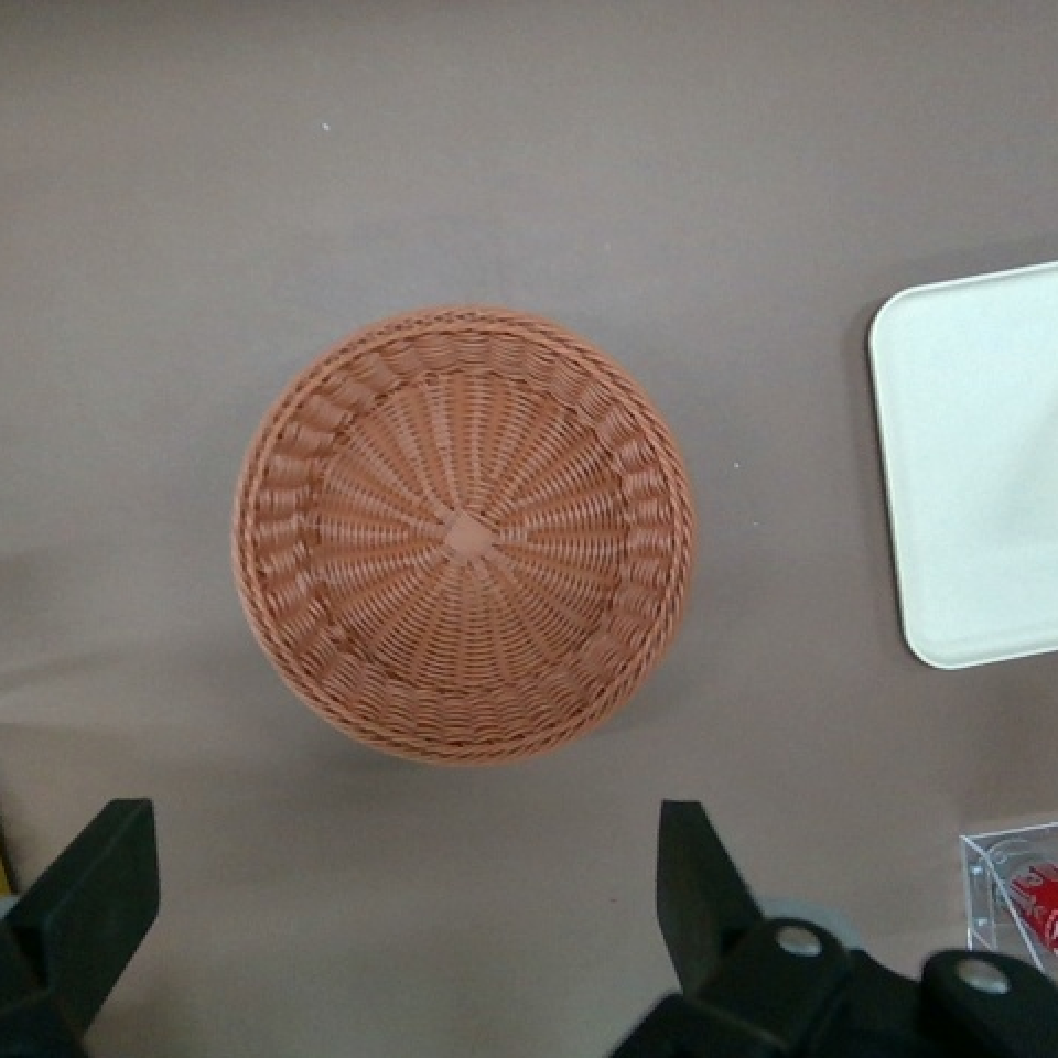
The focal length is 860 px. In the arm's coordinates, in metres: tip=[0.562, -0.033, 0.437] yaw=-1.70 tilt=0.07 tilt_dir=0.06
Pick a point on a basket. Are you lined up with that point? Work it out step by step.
Basket: pixel (463, 534)
Going straight down, the gripper lands at: (465, 559)
Gap right in the picture ≈ -0.001 m
Gap up in the picture ≈ 0.017 m
Picture right, in the arm's axes = (cos(yaw), sin(yaw)) = (cos(-1.70), sin(-1.70)) = (-0.129, -0.992)
Picture up, in the arm's axes = (-sin(yaw), cos(yaw)) = (0.992, -0.129)
Move = gap right × picture right + gap up × picture up = -0.001 × (-0.129, -0.992) + 0.017 × (0.992, -0.129) = (0.017, -0.001) m
Goal = tip + move = (0.562, -0.033) + (0.017, -0.001) = (0.579, -0.034) m
Length of the move = √(0.017² + (-0.001)²) = 0.017 m
Lined up (within 0.02 m)? 0.017 < 0.02, so yes
